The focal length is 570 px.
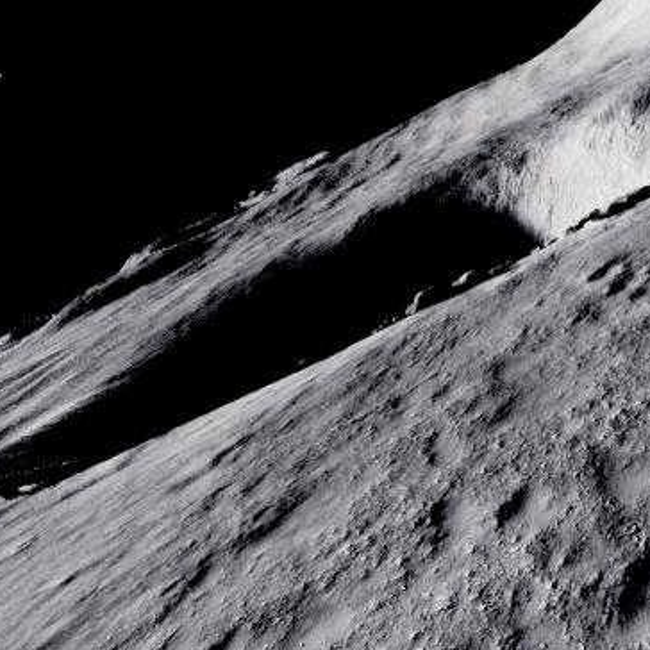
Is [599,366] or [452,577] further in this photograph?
[599,366]

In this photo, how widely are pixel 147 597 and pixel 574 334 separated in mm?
8566

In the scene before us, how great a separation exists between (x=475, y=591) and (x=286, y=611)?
2601mm

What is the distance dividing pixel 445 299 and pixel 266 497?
34.1 feet

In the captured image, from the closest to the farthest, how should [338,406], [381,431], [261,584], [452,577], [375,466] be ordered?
[452,577] < [261,584] < [375,466] < [381,431] < [338,406]

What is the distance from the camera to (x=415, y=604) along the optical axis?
19.9 feet

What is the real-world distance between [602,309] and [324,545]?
22.2 ft

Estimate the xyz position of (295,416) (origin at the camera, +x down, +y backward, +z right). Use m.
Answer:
(2.23, -13.59, -0.65)

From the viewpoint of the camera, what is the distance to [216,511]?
35.9ft

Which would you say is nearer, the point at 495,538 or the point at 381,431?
the point at 495,538

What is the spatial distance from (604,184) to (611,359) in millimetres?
70810

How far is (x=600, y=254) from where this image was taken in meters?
13.3

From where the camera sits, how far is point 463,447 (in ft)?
27.9

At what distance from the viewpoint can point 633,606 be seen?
469 cm

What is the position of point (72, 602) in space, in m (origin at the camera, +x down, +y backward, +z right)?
(5.04, -10.49, -4.50)

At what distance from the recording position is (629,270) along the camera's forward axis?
454 inches

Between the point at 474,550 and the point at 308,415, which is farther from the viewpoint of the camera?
the point at 308,415

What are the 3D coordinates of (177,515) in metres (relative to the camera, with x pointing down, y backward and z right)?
(3.90, -11.74, -2.94)

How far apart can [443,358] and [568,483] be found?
5.86 m

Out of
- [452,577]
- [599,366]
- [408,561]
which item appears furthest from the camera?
[599,366]

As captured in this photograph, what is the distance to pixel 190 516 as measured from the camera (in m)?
11.3

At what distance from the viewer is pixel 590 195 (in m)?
71.4

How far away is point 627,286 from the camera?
10846mm
